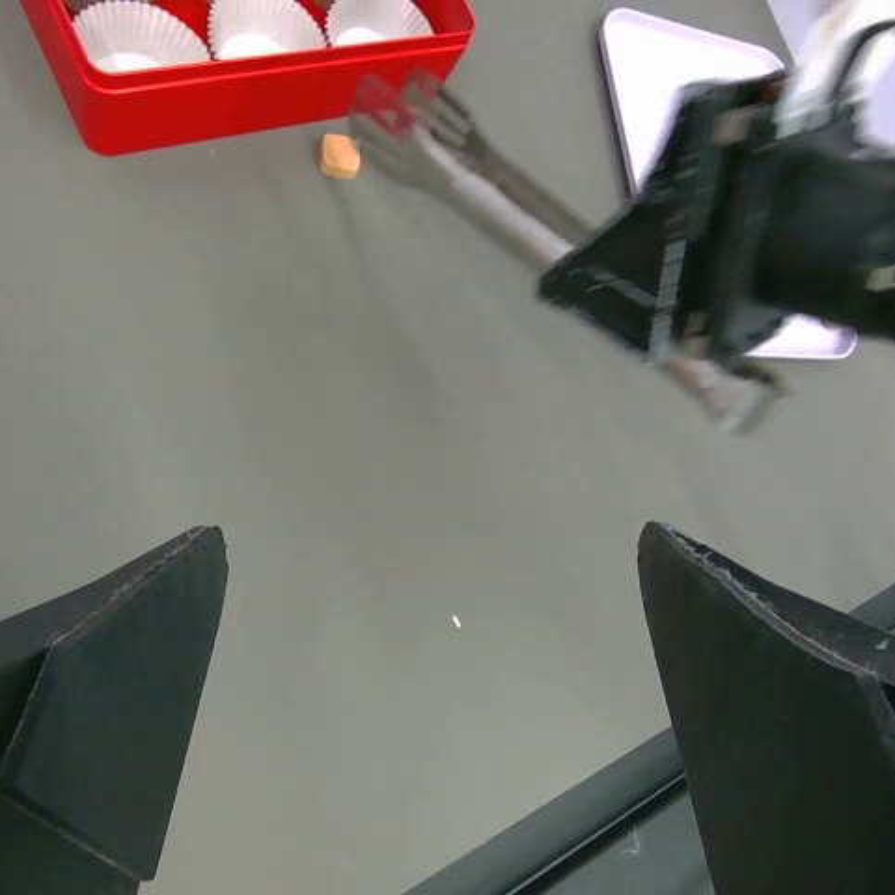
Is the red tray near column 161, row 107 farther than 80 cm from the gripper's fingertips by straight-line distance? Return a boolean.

False

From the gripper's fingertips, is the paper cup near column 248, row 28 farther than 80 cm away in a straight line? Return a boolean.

False

